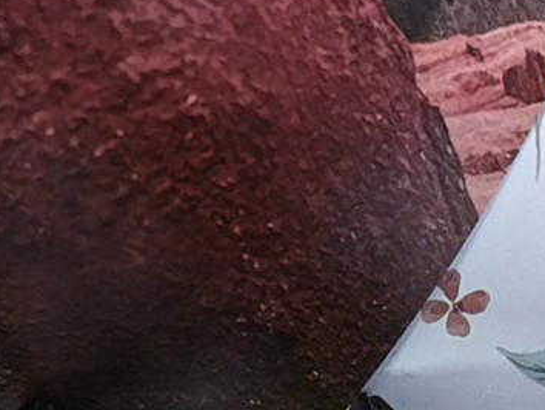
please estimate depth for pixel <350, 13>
I'd say 7.8cm.
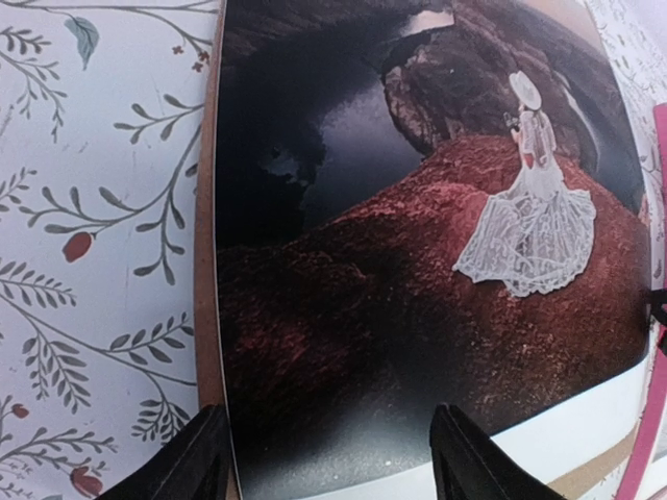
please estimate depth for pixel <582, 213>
I'd say 16.2cm.
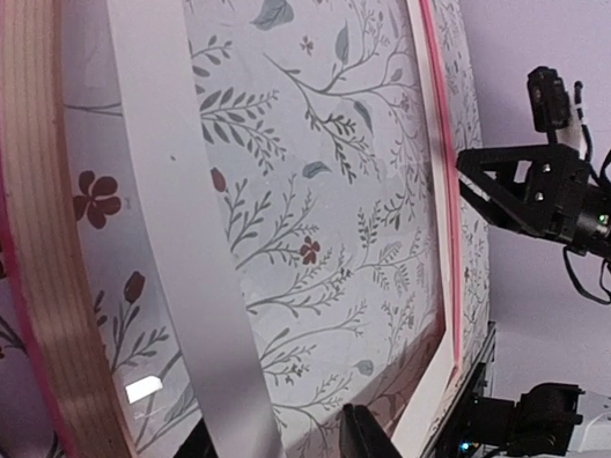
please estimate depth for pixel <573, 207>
I'd say 24.0cm.
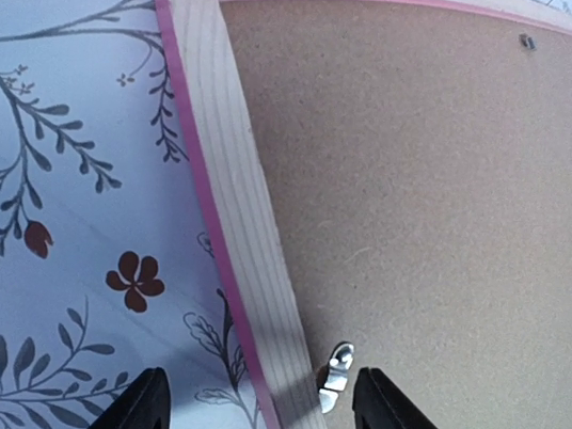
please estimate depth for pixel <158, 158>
I'd say 9.9cm.
